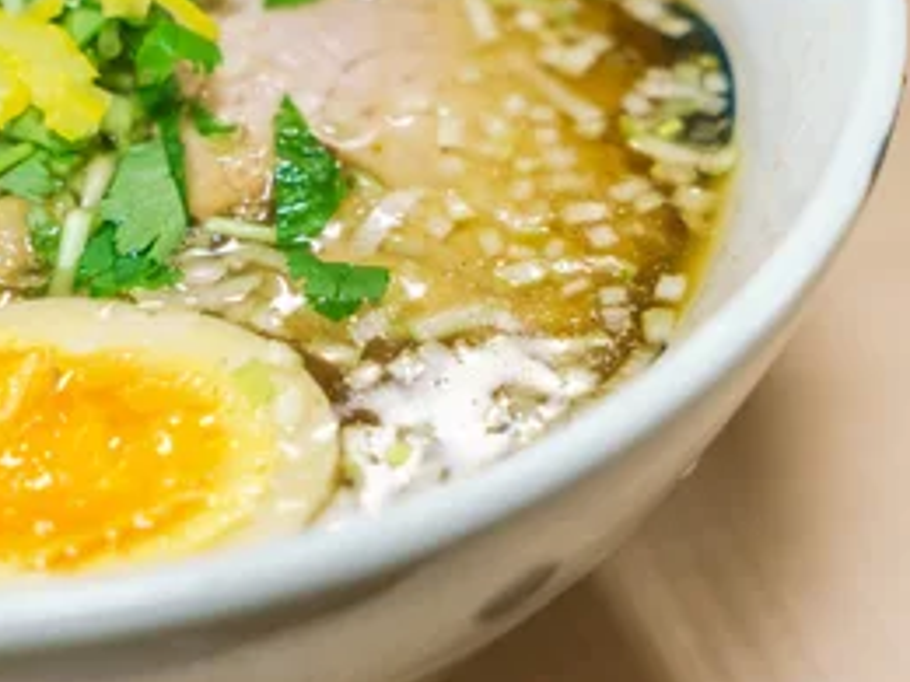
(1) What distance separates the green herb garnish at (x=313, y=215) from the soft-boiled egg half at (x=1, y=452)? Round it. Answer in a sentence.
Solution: It's about 5 centimetres.
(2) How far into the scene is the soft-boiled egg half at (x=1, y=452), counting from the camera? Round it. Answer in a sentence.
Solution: That's 20 centimetres.
